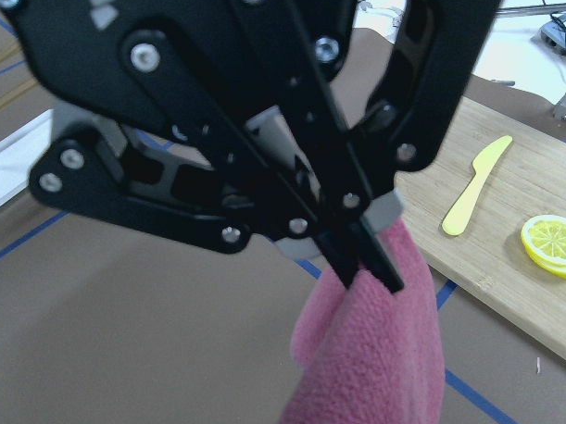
How far does the point at 227,197 lie from the point of view of this shot, in millimetres? Return JSON.
Answer: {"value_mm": 121}
Looking at this photo, is the point at 342,89 or the point at 286,342 farther from where the picture was taken? Return JSON.
Answer: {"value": "point at 342,89"}
Next, the distance between the point at 227,197 and the point at 262,177. (in millimetres) Return JSON.
Answer: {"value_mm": 17}
